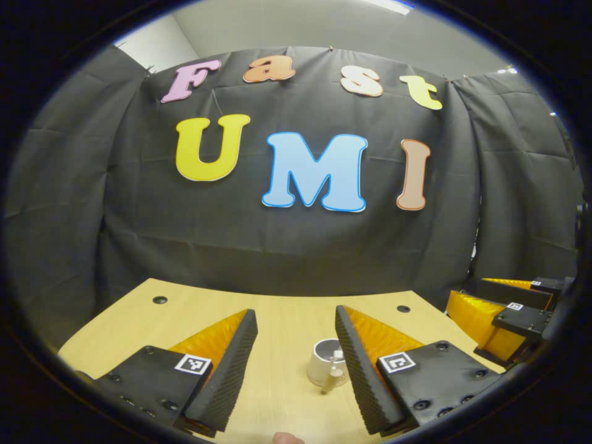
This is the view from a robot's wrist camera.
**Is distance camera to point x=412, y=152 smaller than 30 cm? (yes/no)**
No.

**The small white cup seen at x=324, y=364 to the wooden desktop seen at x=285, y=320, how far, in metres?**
Best guess: 0.294 m.

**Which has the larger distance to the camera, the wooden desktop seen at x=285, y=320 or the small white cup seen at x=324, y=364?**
The more distant is the wooden desktop.

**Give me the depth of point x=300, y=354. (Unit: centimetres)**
Approximately 40.1 cm.

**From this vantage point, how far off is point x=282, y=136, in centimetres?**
Close to 67.2 cm.

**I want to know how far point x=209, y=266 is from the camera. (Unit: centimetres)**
70.7 cm, roughly.

